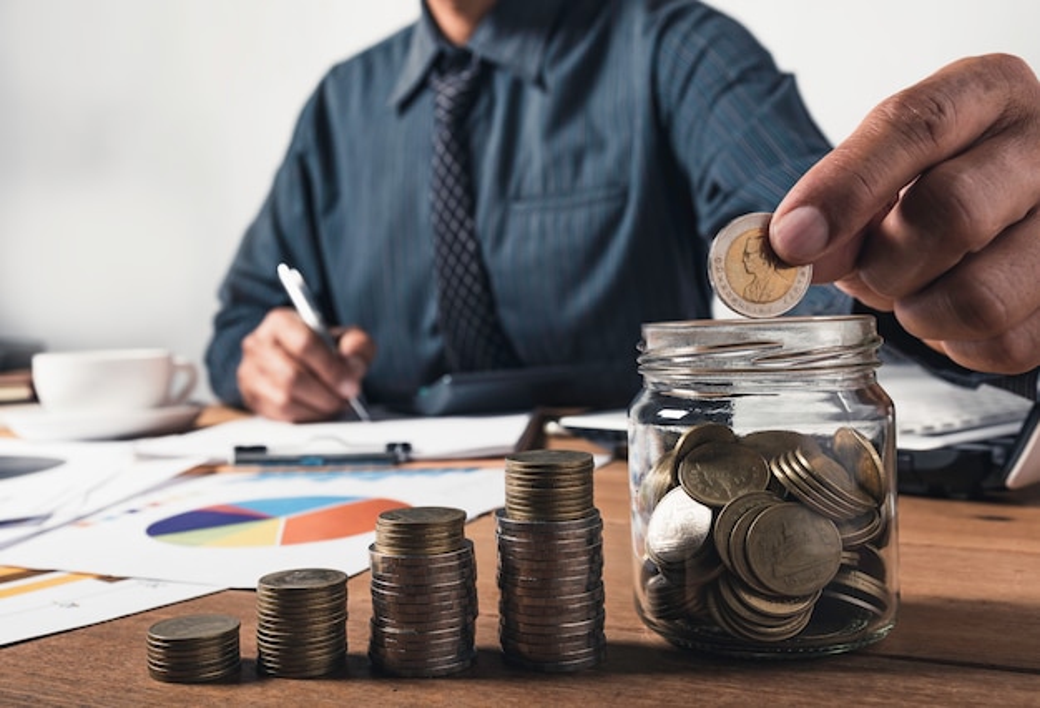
Question: To grasp the white pen, what opening width is needed?
Answer: 0.010 meters

Question: How long is the white coffee cup from one end to the other?
A. 0.171 meters B. 0.097 meters
Answer: B.

Question: How far from the camera would you say the white coffee cup is?
A. 0.490 meters B. 0.710 meters C. 1.027 meters
Answer: C.

Question: Camera-to-white pen range?
A. 0.574 meters B. 0.312 meters C. 1.054 meters
Answer: C.

